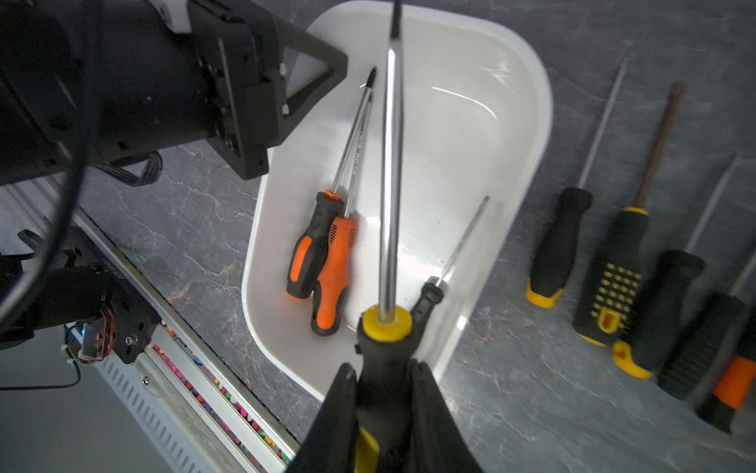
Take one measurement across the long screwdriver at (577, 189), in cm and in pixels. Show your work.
Real size ≈ 16.9 cm
Edge pixels: (538, 305), (611, 89)
Apparent size = √((611 - 538)² + (305 - 89)²) = 228 px
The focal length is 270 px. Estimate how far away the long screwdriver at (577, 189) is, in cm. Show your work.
Distance = focal length × real size / apparent size = 270 × 16.9 / 228 = 20.0 cm
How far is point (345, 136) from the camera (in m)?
0.243
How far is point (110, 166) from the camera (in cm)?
11.2
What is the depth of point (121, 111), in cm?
10.0
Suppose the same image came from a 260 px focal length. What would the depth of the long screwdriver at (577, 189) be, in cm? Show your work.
Distance = focal length × real size / apparent size = 260 × 16.9 / 228 = 19.3 cm
